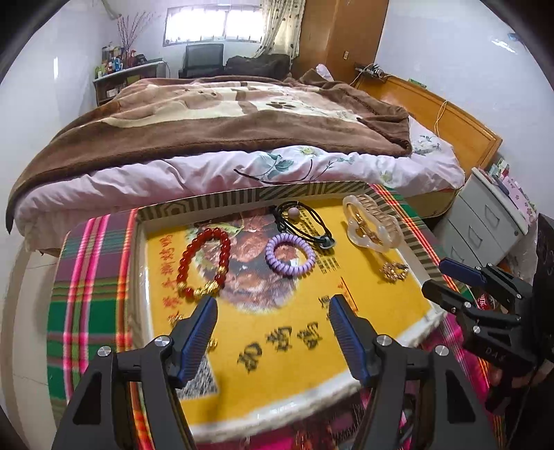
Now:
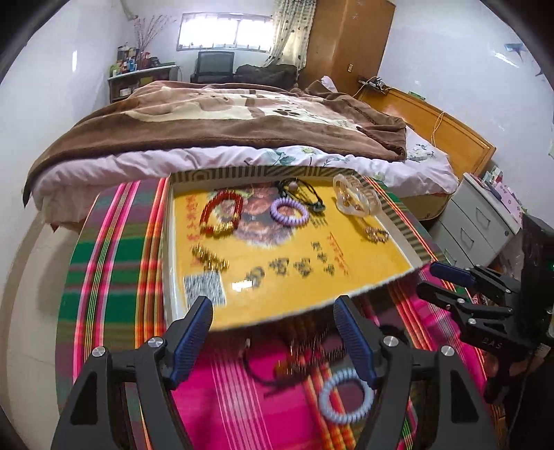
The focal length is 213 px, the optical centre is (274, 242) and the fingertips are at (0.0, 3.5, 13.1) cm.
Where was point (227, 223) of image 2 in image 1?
[210, 283]
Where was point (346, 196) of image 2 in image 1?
[360, 222]
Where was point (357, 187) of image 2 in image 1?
[374, 214]
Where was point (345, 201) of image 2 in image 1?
[358, 229]
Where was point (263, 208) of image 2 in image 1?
[256, 249]
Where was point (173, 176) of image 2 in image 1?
[141, 212]
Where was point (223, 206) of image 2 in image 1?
[206, 251]
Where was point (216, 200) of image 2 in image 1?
[197, 242]
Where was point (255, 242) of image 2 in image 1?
[248, 306]
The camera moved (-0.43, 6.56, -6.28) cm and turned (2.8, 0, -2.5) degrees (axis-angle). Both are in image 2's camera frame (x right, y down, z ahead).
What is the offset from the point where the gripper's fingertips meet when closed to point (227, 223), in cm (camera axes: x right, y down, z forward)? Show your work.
Same point in image 1: (210, 283)
Lens distortion: small
Without the rotation = (210, 283) rotated by (-2.8, 0, 2.5) degrees = (207, 291)
Disparity in y = 291 − 223 = 68 px
Pixels from centre = 291 − 242 = 49 px
Depth = (focal length × move down − pixels from centre × move ahead) ÷ disparity = (213 × 6.56 − 49 × (-6.28)) ÷ 68 = (1397.28 − (-307.72)) ÷ 68 = 1705 ÷ 68 = 25.1 cm
Right of the camera ≈ -5.7 cm
Down from the camera ≈ -2.3 cm
From the fingertips = (right, down, depth) − fingertips = (-5.7, -2.3, 25.1) − (0.0, 3.5, 13.1) = (-5.7, -5.8, 12.0) cm
Between the fingers? no
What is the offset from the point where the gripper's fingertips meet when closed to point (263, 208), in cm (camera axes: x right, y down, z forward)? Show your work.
Same point in image 1: (256, 249)
Lens distortion: small
Without the rotation = (256, 249) rotated by (-2.8, 0, 2.5) degrees = (255, 259)
Disparity in y = 259 − 208 = 51 px
Pixels from centre = 259 − 242 = 17 px
Depth = (focal length × move down − pixels from centre × move ahead) ÷ disparity = (213 × 6.56 − 17 × (-6.28)) ÷ 51 = (1397.28 − (-106.76)) ÷ 51 = 1504.04 ÷ 51 = 29.5 cm
Right of the camera = (x − centre x) × depth ÷ focal length = (263 − 274) × 29.5 ÷ 213 = -1.5 cm
Down from the camera = (y − centre y) × depth ÷ focal length = (208 − 242) × 29.5 ÷ 213 = -4.7 cm
From the fingertips = (right, down, depth) − fingertips = (-1.5, -4.7, 29.5) − (0.0, 3.5, 13.1) = (-1.5, -8.2, 16.4) cm
Between the fingers? no
